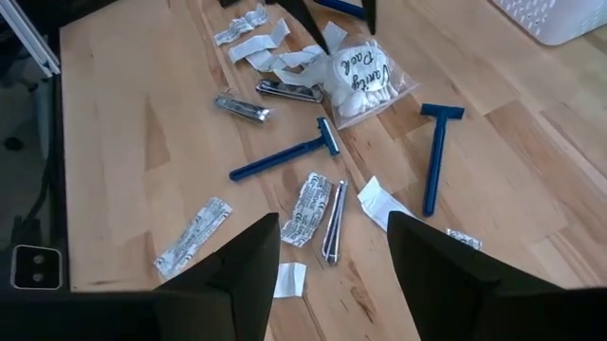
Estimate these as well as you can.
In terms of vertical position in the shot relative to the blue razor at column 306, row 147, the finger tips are further down.
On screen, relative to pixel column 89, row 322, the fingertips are higher.
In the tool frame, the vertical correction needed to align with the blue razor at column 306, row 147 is 32 millimetres down.
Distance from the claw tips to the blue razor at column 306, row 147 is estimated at 209 millimetres.
